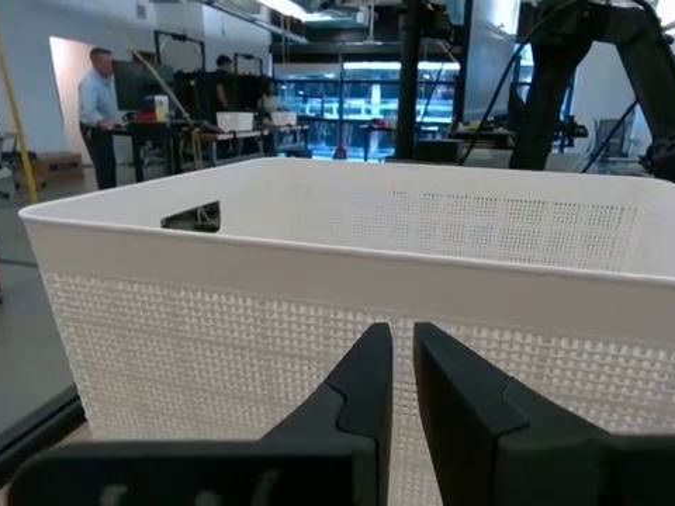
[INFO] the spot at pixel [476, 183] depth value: 42 centimeters
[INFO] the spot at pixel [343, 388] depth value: 7 centimeters
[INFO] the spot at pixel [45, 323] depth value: 229 centimeters
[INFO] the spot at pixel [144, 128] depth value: 353 centimeters
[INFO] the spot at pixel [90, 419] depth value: 24 centimeters
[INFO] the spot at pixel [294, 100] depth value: 524 centimeters
